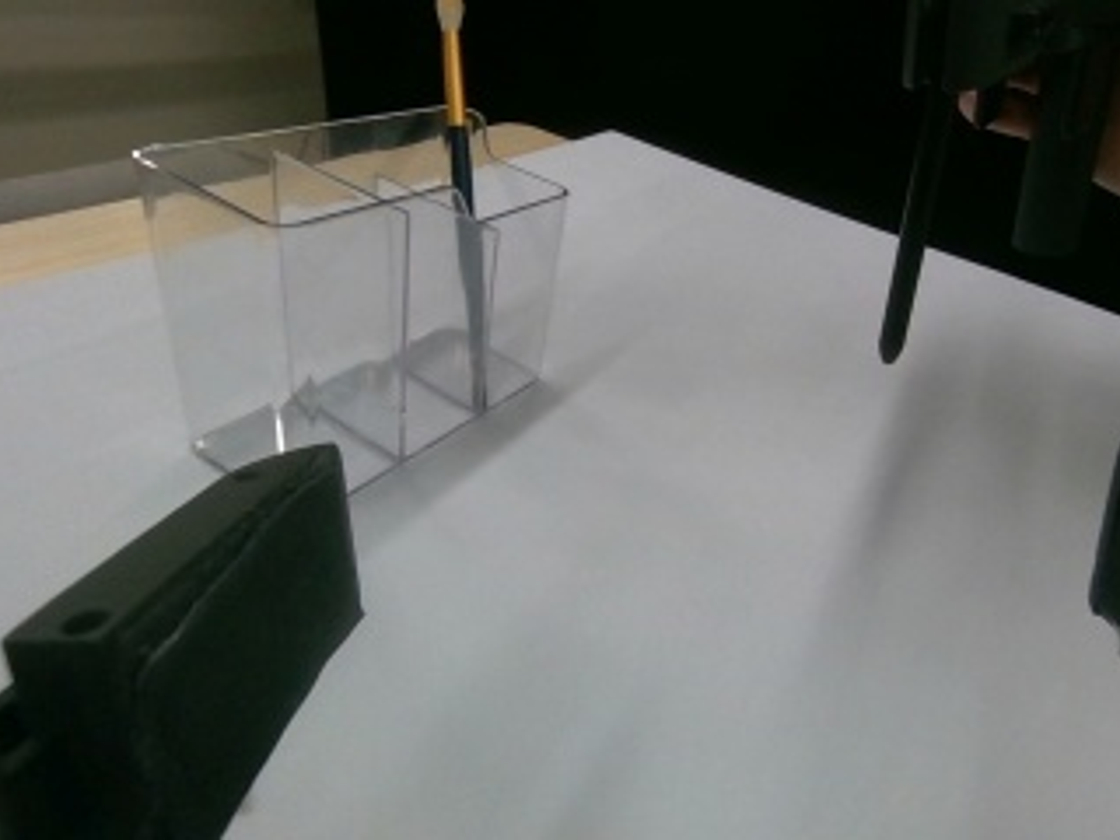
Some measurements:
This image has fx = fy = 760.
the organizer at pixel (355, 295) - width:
0.13m
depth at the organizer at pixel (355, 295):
0.21m
